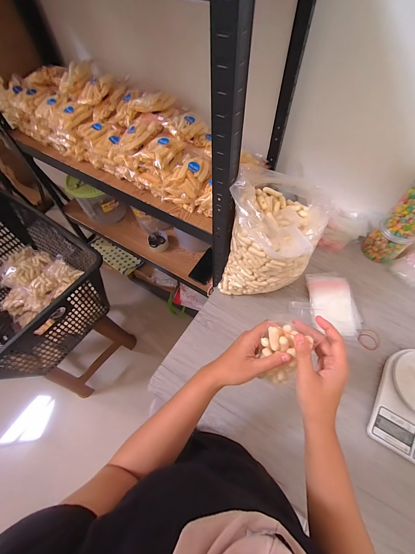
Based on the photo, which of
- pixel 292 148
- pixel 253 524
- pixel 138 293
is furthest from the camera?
pixel 138 293

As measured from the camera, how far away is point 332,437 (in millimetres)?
294

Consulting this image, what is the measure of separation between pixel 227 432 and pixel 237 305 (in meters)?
0.286

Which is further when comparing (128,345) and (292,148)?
(128,345)

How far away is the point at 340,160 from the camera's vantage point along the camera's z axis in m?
0.665

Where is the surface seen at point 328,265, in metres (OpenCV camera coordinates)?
(0.357, -0.034, 0.724)

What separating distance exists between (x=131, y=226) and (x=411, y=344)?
1.162m

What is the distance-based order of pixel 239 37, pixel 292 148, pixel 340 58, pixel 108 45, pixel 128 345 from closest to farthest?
pixel 239 37 → pixel 340 58 → pixel 292 148 → pixel 108 45 → pixel 128 345

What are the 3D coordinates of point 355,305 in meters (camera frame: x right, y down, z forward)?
(0.377, 0.073, 0.622)

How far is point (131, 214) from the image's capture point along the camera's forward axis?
1227 millimetres

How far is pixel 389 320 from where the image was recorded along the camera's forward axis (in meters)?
0.626

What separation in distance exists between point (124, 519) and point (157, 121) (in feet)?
2.629

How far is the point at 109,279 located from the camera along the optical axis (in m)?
1.543

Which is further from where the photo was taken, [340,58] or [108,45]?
[108,45]

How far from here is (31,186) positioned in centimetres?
231.4

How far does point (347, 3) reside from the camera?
0.439 metres

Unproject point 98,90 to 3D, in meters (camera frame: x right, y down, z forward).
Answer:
(-0.316, -0.540, 0.710)

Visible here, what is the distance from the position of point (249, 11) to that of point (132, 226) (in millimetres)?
1036

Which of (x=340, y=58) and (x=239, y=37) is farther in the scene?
(x=340, y=58)

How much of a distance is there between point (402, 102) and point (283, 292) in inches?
18.83

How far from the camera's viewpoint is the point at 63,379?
1125mm

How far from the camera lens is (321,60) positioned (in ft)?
1.700

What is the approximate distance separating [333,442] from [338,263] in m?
0.551
